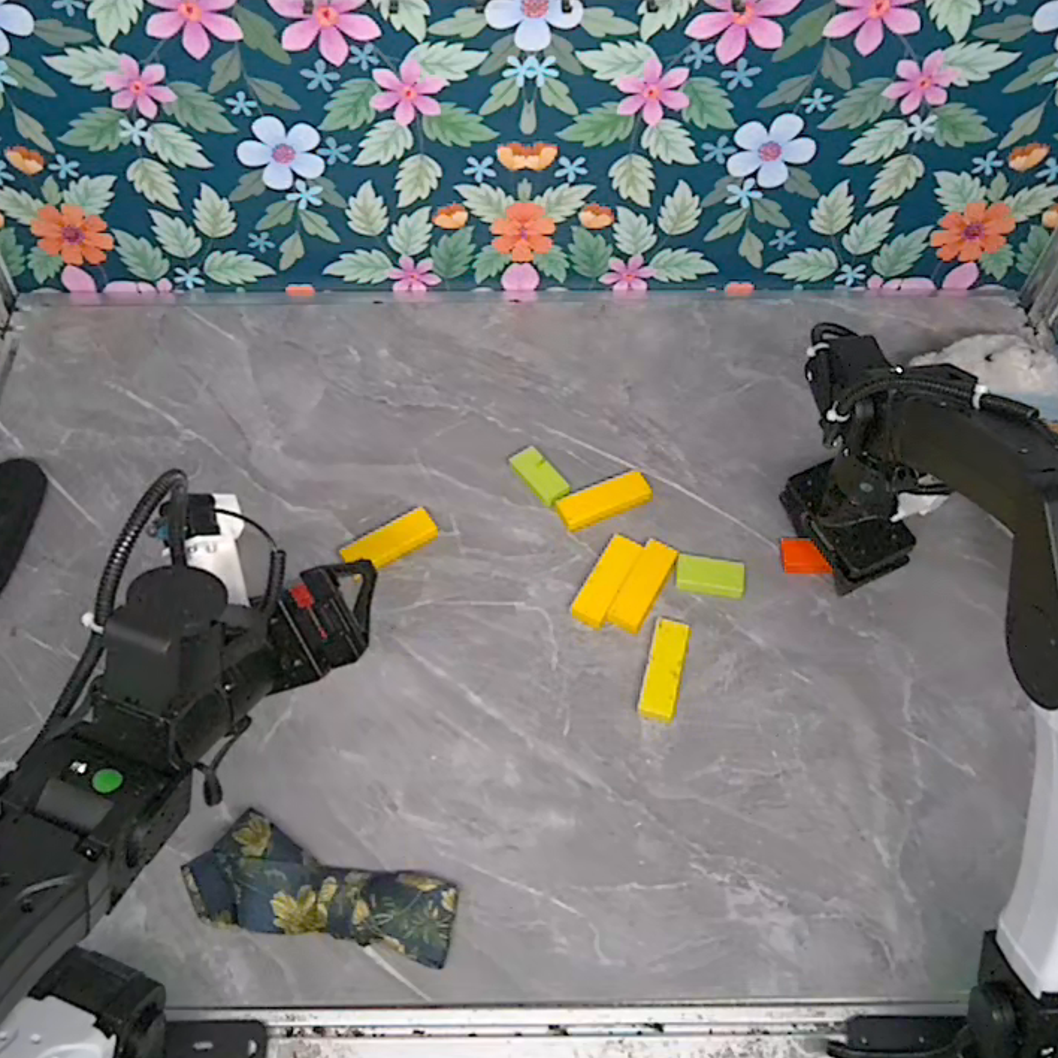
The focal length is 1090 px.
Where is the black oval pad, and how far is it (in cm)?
(0, 502), 101.9 cm
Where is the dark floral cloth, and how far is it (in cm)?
(256, 874), 80.7 cm
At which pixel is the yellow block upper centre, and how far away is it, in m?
(623, 493), 1.056 m
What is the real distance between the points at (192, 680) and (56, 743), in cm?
8.4
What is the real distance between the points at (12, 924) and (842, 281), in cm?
105.7
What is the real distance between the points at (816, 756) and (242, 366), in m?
0.677
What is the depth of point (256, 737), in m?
0.916
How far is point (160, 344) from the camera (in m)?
1.189
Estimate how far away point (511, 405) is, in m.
1.135
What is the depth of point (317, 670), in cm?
71.1
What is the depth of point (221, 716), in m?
0.669
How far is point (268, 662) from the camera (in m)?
0.710
